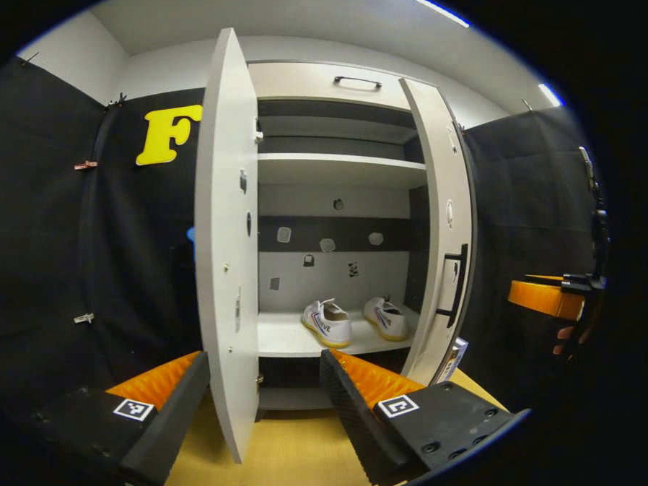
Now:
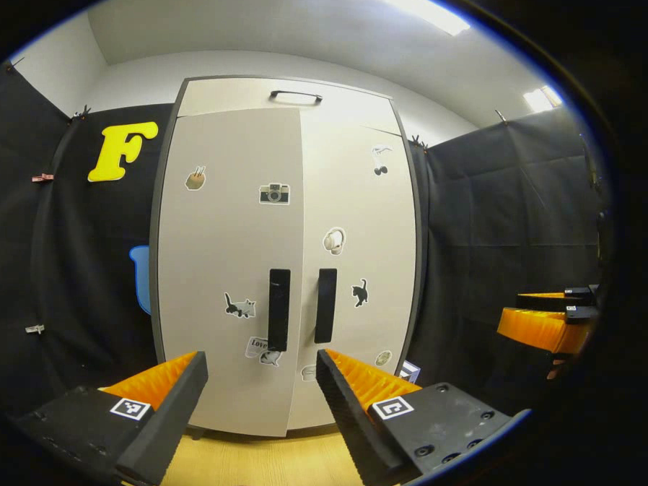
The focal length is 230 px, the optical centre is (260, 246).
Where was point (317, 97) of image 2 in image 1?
[377, 84]
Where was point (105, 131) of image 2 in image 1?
[149, 115]
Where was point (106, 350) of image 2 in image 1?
[160, 334]
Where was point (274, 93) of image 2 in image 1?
[337, 79]
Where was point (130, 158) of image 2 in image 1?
[180, 140]
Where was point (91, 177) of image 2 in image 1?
[139, 161]
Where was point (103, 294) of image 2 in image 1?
[159, 277]
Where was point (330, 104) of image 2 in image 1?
[388, 89]
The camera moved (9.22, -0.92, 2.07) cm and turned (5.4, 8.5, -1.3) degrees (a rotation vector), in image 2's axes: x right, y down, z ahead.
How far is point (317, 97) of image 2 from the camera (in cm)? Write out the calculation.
Same point in image 1: (377, 84)
Lens distortion: too large to triangulate
Depth ~ 41.0 cm
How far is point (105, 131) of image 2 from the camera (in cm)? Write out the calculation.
Same point in image 1: (149, 115)
Lens distortion: too large to triangulate
Depth ~ 73.9 cm
